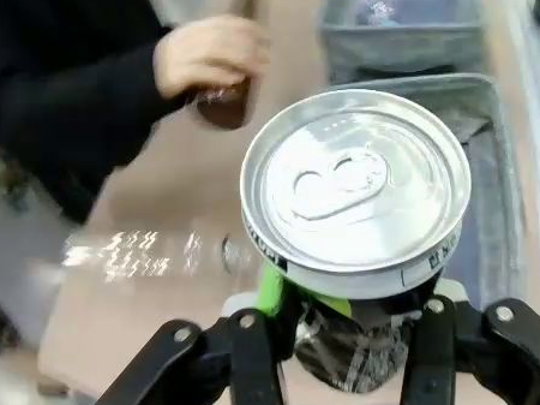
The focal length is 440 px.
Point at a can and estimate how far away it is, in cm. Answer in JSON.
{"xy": [355, 178], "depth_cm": 10.6}
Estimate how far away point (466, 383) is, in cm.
33.9
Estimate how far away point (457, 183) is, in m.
0.103
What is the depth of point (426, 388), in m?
0.080
